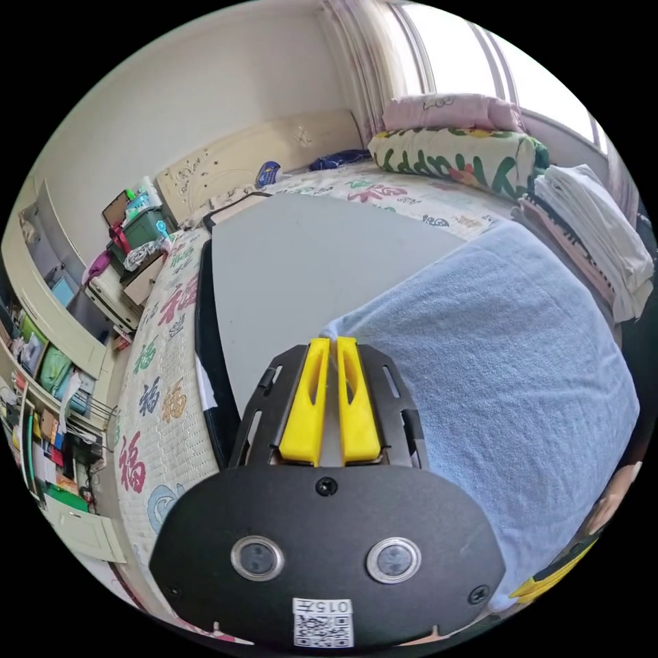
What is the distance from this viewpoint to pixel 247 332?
0.28m

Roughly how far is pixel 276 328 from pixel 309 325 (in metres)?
0.05

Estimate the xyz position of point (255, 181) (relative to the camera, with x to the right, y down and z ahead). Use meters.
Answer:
(-0.741, -1.484, 1.408)

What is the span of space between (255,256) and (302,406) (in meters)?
0.47

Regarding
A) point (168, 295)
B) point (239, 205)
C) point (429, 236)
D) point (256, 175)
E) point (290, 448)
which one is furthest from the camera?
point (256, 175)

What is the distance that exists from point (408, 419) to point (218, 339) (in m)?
0.31

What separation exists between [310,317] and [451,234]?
1.143ft

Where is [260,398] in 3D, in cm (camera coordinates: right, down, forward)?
(-3.2, 2.8, 7.9)

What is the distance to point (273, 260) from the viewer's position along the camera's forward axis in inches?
15.77

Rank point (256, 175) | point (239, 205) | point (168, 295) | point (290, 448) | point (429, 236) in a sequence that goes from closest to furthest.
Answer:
point (290, 448) < point (429, 236) < point (168, 295) < point (239, 205) < point (256, 175)

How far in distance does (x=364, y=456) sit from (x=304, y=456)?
0.070 feet

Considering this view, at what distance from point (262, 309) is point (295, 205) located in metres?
0.59

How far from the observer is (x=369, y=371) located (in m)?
0.09

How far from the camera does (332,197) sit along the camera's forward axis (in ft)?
2.17

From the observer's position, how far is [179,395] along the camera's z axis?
25.1 cm

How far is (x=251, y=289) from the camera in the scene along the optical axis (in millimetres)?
352

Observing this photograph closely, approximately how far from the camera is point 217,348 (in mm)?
279

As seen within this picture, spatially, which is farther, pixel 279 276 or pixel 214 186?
pixel 214 186

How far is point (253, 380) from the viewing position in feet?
0.76

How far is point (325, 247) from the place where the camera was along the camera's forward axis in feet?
1.26

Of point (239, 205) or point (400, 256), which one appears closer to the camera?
point (400, 256)

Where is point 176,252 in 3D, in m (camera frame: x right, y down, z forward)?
(-0.940, -0.501, 0.867)

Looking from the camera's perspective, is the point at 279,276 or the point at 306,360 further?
the point at 279,276
